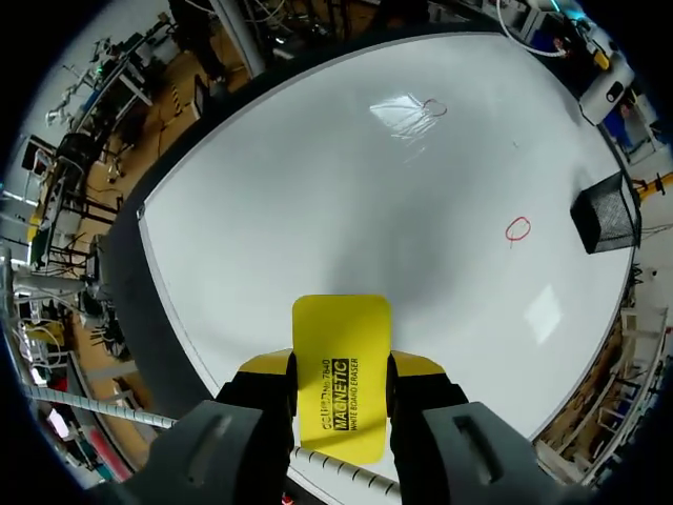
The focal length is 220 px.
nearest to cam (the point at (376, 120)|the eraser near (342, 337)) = The eraser near (342, 337).
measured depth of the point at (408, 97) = 19.8 cm.
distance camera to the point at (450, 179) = 18.3 cm.
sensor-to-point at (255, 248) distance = 19.1 cm.
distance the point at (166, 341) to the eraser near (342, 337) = 24.1 cm.
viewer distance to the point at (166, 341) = 19.1 cm.
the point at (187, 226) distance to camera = 20.2 cm.
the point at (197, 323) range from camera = 18.8 cm.
